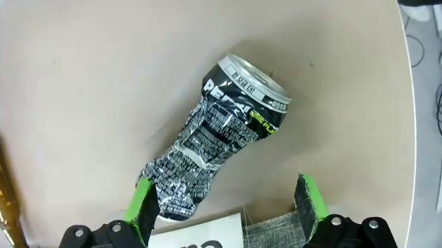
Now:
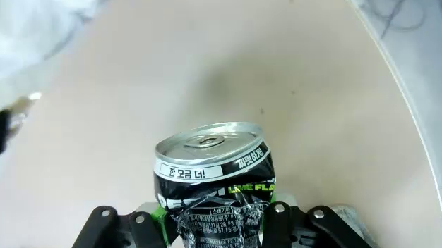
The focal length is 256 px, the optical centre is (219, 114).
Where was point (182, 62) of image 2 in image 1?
out of view
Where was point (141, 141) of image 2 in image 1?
[115, 71]
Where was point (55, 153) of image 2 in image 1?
[10, 62]
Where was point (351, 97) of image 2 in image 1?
[368, 95]
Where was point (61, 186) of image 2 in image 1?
[6, 103]
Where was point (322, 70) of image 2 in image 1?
[349, 54]
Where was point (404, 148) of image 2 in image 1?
[396, 167]
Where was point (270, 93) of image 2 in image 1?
[287, 59]
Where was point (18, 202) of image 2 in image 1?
out of view
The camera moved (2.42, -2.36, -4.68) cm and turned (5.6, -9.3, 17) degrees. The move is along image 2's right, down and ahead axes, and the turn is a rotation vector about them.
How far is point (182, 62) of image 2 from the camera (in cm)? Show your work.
Same point in image 1: out of view, so can't triangulate
Depth ≈ 23.5 cm
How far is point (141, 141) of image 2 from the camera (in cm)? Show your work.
Same point in image 1: (115, 71)
Lens distortion: too large to triangulate
Depth ≈ 26.5 cm
